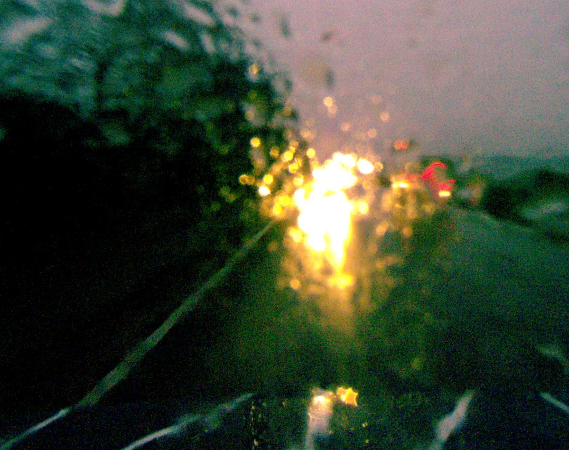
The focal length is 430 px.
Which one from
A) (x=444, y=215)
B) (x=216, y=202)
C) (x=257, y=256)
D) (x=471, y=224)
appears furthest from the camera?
(x=216, y=202)

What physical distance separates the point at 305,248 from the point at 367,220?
4819 mm

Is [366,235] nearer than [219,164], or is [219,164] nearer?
[366,235]

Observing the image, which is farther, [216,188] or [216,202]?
[216,188]

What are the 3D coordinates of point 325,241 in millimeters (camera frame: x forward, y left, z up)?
(10134, -970, -384)

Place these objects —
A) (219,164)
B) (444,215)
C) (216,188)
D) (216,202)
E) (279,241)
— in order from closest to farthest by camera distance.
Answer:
(279,241) → (444,215) → (216,202) → (216,188) → (219,164)

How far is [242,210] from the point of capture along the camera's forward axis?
22466 mm

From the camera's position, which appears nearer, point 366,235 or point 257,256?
point 257,256

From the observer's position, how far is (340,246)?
937cm

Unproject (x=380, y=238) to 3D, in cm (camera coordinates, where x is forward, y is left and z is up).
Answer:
(1030, -231, -31)

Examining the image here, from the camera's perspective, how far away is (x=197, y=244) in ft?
39.6

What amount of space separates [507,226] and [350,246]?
584 cm

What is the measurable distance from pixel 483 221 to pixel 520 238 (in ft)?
10.7

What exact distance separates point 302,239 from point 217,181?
25.5 metres

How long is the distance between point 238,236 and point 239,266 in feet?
13.8

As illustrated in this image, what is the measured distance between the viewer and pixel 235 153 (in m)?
38.0

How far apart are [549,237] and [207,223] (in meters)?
12.0

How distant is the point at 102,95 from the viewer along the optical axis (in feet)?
63.6

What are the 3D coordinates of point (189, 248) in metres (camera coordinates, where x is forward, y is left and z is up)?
(11.45, 2.40, -0.56)

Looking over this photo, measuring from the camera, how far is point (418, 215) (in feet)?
45.0

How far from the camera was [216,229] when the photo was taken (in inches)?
588

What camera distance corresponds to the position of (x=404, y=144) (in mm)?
2428

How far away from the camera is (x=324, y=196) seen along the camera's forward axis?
29294 millimetres
